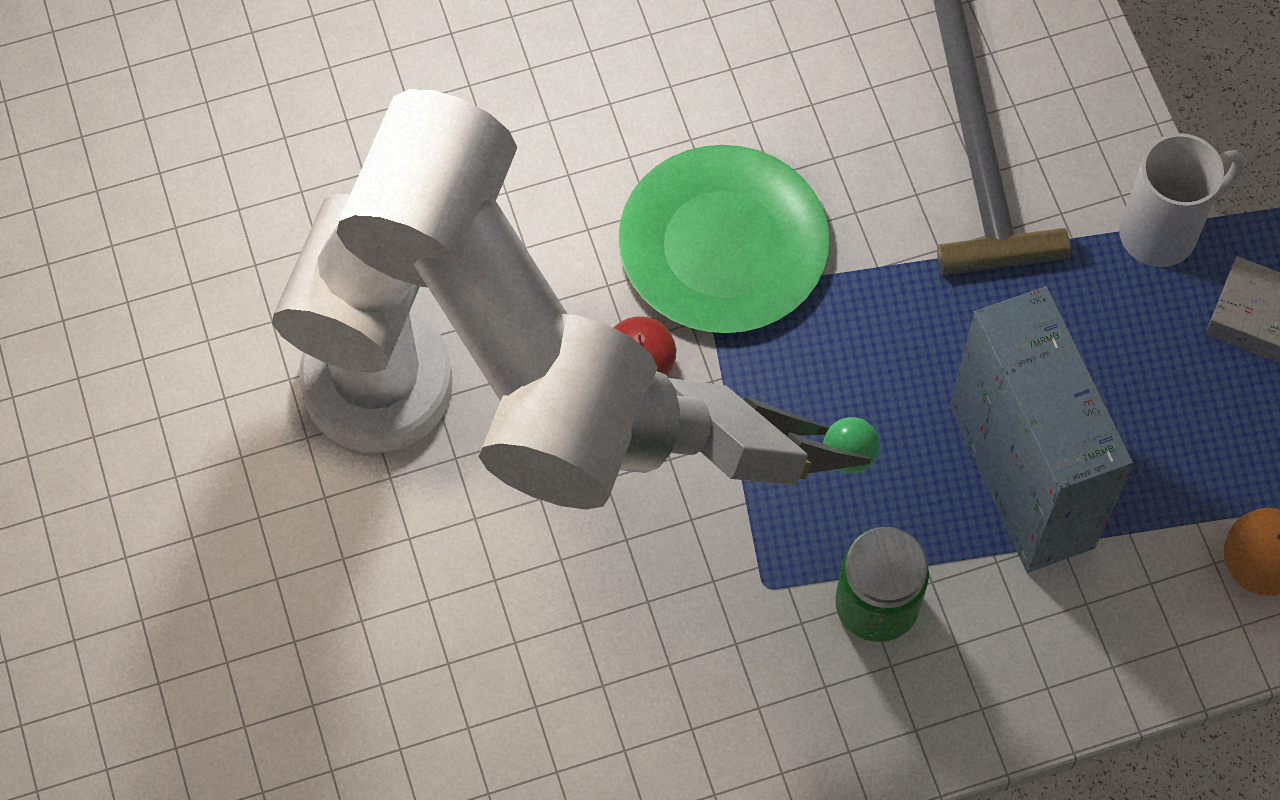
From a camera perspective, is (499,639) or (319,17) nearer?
(499,639)

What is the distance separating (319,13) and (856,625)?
74.7 centimetres

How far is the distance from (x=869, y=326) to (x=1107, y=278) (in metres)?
0.21

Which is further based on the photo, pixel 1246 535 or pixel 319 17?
pixel 319 17

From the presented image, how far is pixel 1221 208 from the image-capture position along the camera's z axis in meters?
2.96

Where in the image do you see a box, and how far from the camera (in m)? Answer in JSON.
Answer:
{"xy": [1038, 429], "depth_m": 1.994}

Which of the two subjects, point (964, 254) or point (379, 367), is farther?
point (964, 254)

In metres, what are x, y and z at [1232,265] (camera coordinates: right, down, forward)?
(0.505, -0.115, 2.240)

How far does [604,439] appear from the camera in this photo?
5.902ft

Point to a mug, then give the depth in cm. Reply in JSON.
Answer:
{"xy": [1180, 179], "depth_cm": 223.9}

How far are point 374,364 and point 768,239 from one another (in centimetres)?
40.9

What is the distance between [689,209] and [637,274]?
8.2cm

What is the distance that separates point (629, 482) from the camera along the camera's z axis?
7.149ft

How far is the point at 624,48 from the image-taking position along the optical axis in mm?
2344

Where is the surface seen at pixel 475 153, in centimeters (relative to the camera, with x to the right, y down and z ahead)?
(-11.3, -17.0, 181.0)

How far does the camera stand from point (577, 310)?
7.354ft

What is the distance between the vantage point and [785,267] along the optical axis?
7.376ft

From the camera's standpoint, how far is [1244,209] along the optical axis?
2961 millimetres

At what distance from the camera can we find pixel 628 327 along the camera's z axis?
2.18 m
